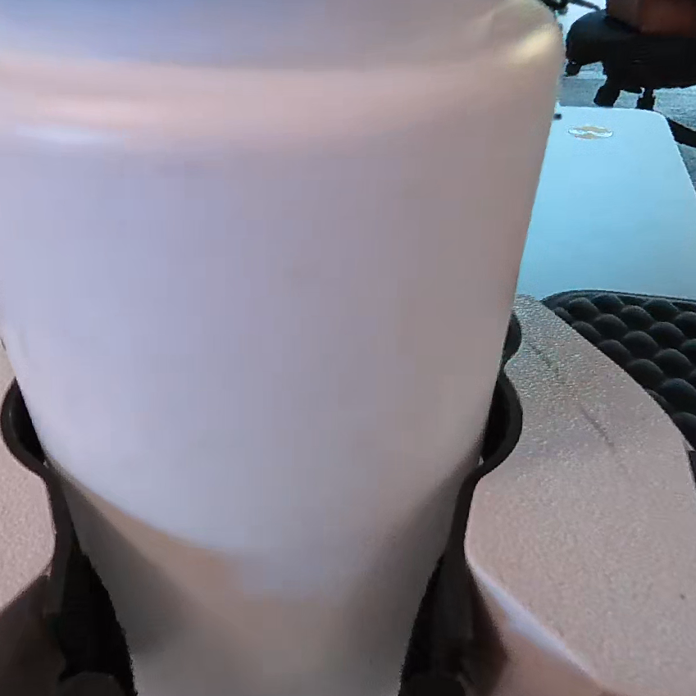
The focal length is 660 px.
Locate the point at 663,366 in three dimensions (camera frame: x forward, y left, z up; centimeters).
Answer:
(30.0, -13.0, -0.7)

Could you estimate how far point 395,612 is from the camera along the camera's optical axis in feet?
0.31

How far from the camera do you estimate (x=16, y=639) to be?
0.06 m

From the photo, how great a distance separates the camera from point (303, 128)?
51 millimetres

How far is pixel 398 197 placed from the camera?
0.187 feet

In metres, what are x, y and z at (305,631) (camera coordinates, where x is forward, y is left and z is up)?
(0.088, 0.006, -0.037)

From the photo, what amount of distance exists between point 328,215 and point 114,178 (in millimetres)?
18

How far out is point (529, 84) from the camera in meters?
0.06

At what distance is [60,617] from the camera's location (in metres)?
0.07

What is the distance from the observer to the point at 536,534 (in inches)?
3.07

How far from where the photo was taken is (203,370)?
62 millimetres

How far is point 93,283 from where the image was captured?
0.190 ft

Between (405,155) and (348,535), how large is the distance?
0.05m

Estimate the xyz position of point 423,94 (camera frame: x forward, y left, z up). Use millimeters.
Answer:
(54, -5, 20)
